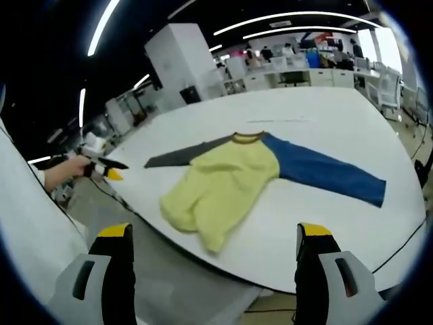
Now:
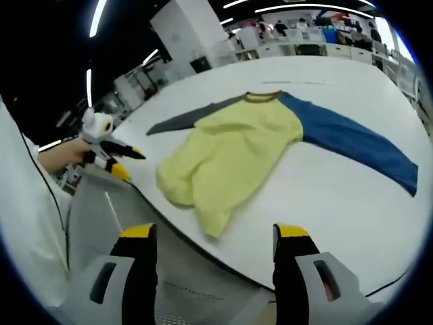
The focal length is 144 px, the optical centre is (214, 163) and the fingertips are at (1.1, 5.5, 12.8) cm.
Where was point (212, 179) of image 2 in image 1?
[209, 210]
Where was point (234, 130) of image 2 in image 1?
[224, 170]
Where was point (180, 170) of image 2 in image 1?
[182, 204]
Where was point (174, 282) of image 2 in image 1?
[182, 292]
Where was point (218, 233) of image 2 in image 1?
[218, 249]
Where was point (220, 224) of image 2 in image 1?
[219, 243]
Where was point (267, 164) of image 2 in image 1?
[251, 198]
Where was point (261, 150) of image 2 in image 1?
[246, 187]
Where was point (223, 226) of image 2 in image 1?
[221, 244]
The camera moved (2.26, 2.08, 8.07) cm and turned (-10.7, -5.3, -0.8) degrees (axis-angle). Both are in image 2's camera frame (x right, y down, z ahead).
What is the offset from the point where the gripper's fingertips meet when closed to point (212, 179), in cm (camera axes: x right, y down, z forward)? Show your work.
Same point in image 1: (209, 210)
Lens distortion: small
Corrected for the turn = (209, 210) rotated by (10.7, 5.3, 0.8) degrees = (222, 182)
Parallax in x = 222 - 212 = 10 px
Pixels from centre = 222 - 214 = 8 px
Depth = (focal length * move right - pixels from centre * move ahead) / parallax = (144 * 2.26 - 8 * 8.07) / 10 = (325.44 - 64.56) / 10 = 260.88 / 10 = 26.1 cm
Right of the camera = (x - centre x) * depth / focal length = (212 - 214) * 26.1 / 144 = -0.4 cm
Down from the camera = (y - centre y) * depth / focal length = (179 - 163) * 26.1 / 144 = 2.9 cm
From the fingertips = (right, down, depth) - fingertips = (-0.4, 2.9, 26.1) - (1.1, 5.5, 12.8) = (-1.5, -2.6, 13.3) cm
Would closing now pinch that exact spot? no
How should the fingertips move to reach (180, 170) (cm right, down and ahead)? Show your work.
Same point in image 1: (182, 204)
Lens distortion: small
Corrected for the turn = (182, 204) rotated by (10.7, 5.3, 0.8) degrees = (196, 175)
Parallax in x = 196 - 180 = 16 px
Pixels from centre = 196 - 214 = -18 px
Depth = (focal length * move right - pixels from centre * move ahead) / parallax = (144 * 2.26 - (-18) * 8.07) / 16 = (325.44 - (-145.26)) / 16 = 470.7 / 16 = 29.4 cm
Right of the camera = (x - centre x) * depth / focal length = (180 - 214) * 29.4 / 144 = -6.9 cm
Down from the camera = (y - centre y) * depth / focal length = (170 - 163) * 29.4 / 144 = 1.4 cm
From the fingertips = (right, down, depth) - fingertips = (-6.9, 1.4, 29.4) - (1.1, 5.5, 12.8) = (-8.0, -4.1, 16.6) cm
Would closing now pinch that exact spot? no
